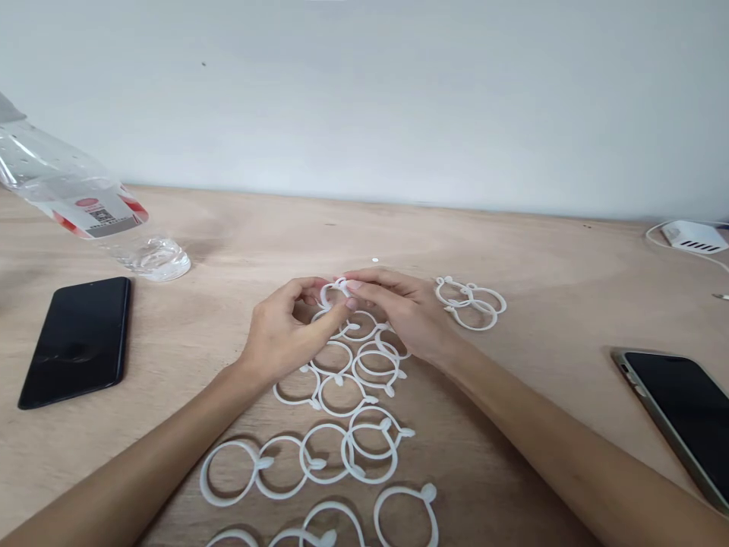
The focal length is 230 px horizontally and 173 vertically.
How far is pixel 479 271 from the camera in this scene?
0.364 m

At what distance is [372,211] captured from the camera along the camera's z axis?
1.370ft

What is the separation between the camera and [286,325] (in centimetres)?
19.1

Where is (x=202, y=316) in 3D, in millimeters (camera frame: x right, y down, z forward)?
(-186, 66, 243)

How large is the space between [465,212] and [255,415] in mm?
488

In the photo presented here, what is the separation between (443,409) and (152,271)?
381 millimetres

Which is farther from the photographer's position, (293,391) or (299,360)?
(293,391)

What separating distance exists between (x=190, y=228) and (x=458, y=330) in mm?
427

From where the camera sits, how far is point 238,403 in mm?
164

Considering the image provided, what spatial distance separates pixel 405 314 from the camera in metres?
0.191

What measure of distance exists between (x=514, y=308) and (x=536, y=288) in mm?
64

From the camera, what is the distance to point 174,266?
0.875 ft

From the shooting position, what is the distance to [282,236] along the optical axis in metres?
0.349

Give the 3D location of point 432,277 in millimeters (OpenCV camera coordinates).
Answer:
(89, 7, 341)

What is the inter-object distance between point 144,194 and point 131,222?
31.0 centimetres

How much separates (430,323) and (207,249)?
12.60 inches

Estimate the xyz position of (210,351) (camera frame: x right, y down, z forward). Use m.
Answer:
(-0.160, 0.108, 0.223)

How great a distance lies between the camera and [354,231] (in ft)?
1.246

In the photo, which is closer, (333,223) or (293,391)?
(293,391)

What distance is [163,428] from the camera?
0.475 feet
